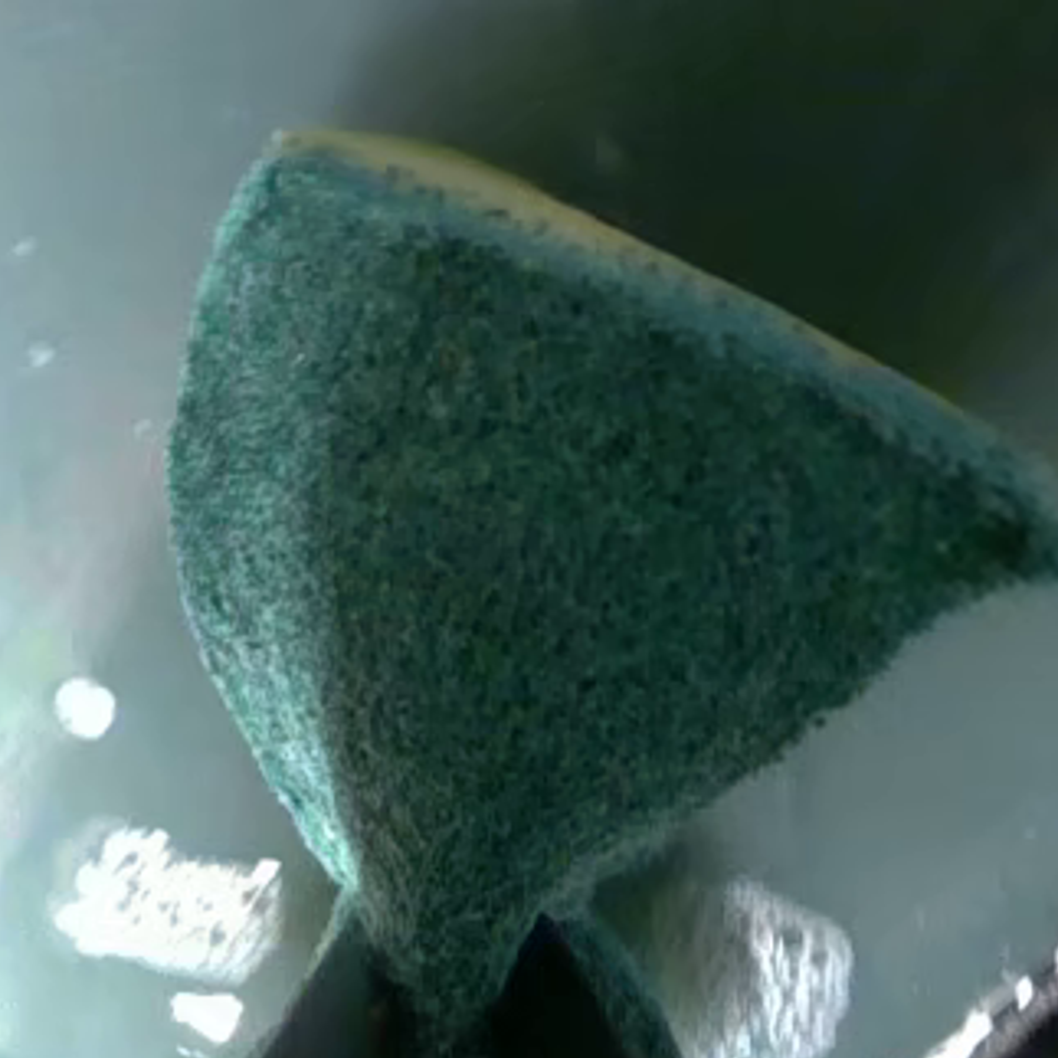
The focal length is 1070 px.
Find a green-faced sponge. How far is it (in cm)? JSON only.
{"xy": [538, 558], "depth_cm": 7.3}
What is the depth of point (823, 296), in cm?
8.6
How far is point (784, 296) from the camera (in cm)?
8.6
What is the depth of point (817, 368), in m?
0.070
